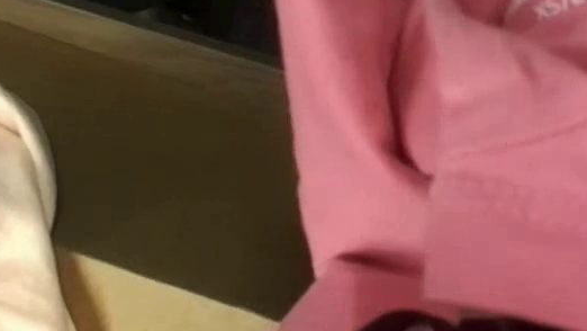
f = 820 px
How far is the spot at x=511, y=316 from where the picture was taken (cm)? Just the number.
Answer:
12.1
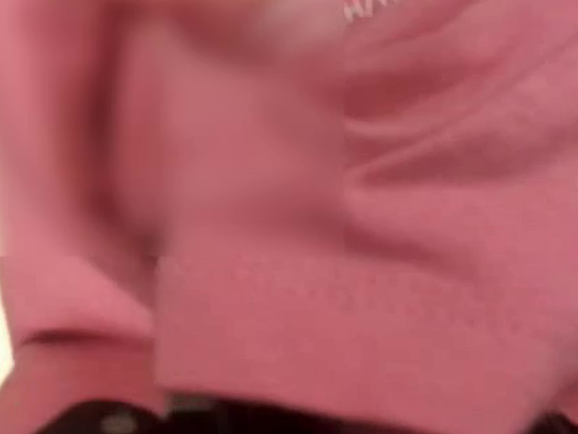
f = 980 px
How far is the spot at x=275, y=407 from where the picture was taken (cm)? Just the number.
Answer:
12.5
